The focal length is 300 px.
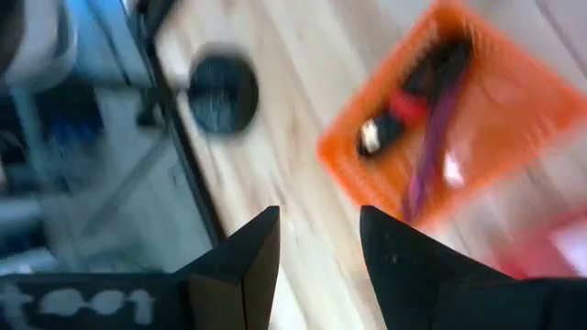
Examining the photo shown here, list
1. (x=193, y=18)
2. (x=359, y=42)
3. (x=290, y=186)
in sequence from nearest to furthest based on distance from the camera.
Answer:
1. (x=359, y=42)
2. (x=290, y=186)
3. (x=193, y=18)

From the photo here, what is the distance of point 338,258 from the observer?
34.6cm

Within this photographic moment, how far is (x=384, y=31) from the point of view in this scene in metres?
0.28

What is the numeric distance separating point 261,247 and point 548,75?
0.25m

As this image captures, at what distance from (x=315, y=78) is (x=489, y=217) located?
0.720 feet

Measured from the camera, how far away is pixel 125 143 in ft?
9.55

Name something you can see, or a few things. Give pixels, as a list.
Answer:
- thin maroon cord (431, 137)

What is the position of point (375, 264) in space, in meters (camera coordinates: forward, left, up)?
(0.090, -0.024, -0.029)

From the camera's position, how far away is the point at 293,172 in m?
0.38

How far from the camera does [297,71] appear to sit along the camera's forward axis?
352 millimetres

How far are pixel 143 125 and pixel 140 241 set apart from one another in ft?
9.23

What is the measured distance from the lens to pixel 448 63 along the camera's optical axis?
0.22 meters

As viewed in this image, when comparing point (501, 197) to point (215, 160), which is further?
point (215, 160)

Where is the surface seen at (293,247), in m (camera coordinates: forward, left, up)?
(0.391, 0.004, -0.104)

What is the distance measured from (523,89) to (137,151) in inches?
118.74

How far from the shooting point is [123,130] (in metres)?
2.90

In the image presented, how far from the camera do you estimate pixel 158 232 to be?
2.63 metres

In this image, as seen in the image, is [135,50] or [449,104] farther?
[135,50]
